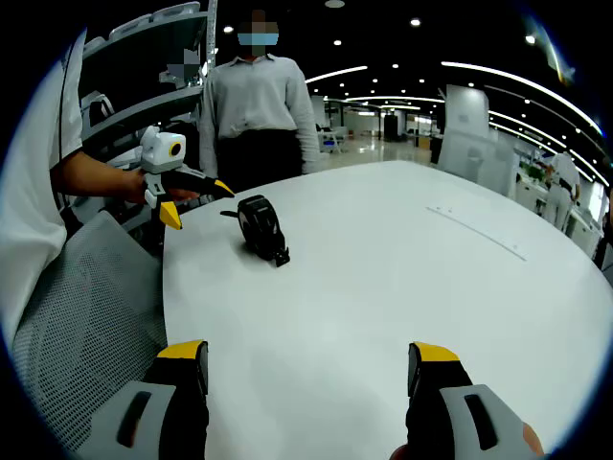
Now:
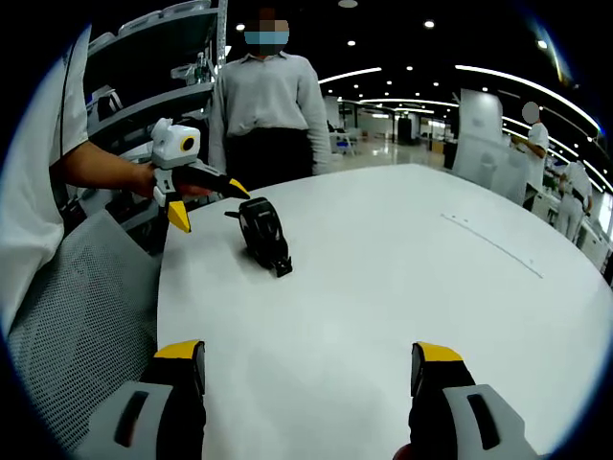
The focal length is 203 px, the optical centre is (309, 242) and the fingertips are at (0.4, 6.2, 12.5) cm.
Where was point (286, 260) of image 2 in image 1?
[283, 251]
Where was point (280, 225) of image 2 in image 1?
[277, 220]
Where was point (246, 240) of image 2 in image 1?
[245, 235]
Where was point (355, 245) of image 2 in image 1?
[347, 237]
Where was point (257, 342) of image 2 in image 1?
[257, 339]
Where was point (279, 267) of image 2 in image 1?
[277, 258]
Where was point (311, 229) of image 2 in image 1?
[305, 224]
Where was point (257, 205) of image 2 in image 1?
[255, 202]
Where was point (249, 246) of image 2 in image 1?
[248, 241]
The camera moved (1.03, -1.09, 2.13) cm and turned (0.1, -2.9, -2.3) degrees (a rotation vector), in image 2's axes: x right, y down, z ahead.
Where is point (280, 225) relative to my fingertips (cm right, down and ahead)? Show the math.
Match in image 1: (277, 220)
Lens distortion: small
With the camera's turn undone = (277, 220) rotated by (-0.1, 2.9, 2.3) degrees = (288, 219)
Shift in x = 288 - 280 = 8 px, too small to triangulate
Estimated depth ~ 28.1 cm
Right of the camera = (x - centre x) * depth / focal length = (280 - 309) * 28.1 / 203 = -4.0 cm
Down from the camera = (y - centre y) * depth / focal length = (225 - 242) * 28.1 / 203 = -2.4 cm
From the fingertips = (right, down, depth) - fingertips = (-4.0, -2.4, 28.1) - (0.4, 6.2, 12.5) = (-4.4, -8.6, 15.6) cm
Between the fingers? no
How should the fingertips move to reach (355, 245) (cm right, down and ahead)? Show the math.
Match in image 1: (347, 237)
Lens distortion: small
With the camera's turn undone = (347, 237) rotated by (-0.1, 2.9, 2.3) degrees = (358, 239)
Shift in y = 239 - 245 = -6 px, too small to triangulate
Estimated depth ~ 31.3 cm
Right of the camera ~ 7.3 cm
Down from the camera ~ 0.5 cm
From the fingertips = (right, down, depth) - fingertips = (7.3, 0.5, 31.3) - (0.4, 6.2, 12.5) = (6.9, -5.7, 18.8) cm
Between the fingers? no
